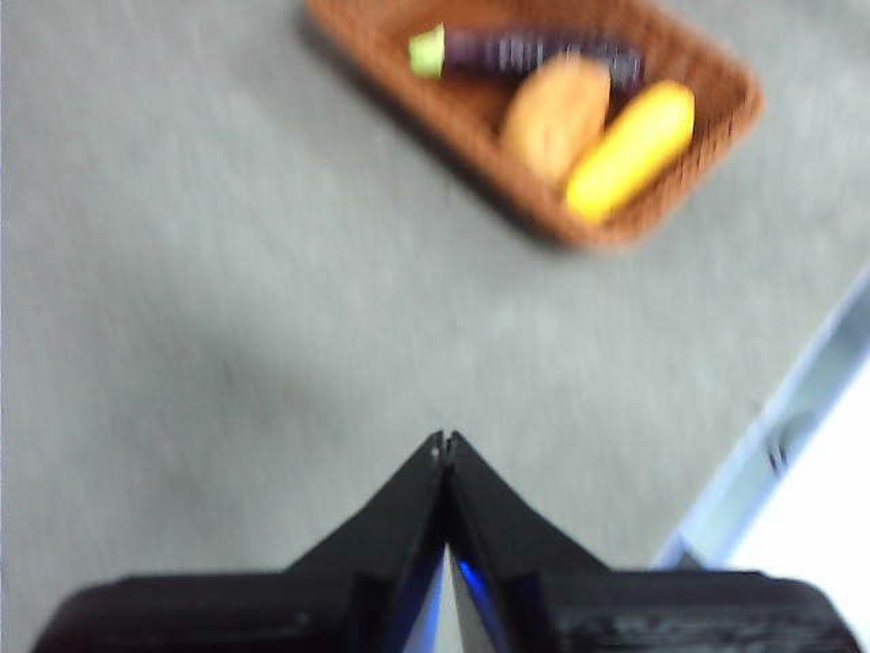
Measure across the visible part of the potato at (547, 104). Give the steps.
True span ~ 6.5 cm
Edges: (521, 85), (596, 139)
Apparent span = sqrt((596 - 521)**2 + (139 - 85)**2) = 92 px
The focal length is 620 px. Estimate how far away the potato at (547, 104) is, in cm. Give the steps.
Distance from the camera = focal length * true span / apparent span = 620 * 6.5 / 92 = 43.8 cm
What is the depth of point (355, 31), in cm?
44.2
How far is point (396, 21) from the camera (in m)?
0.472
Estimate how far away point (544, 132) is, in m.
0.412
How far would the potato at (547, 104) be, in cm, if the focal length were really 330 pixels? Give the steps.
Distance from the camera = focal length * true span / apparent span = 330 * 6.5 / 92 = 23.3 cm
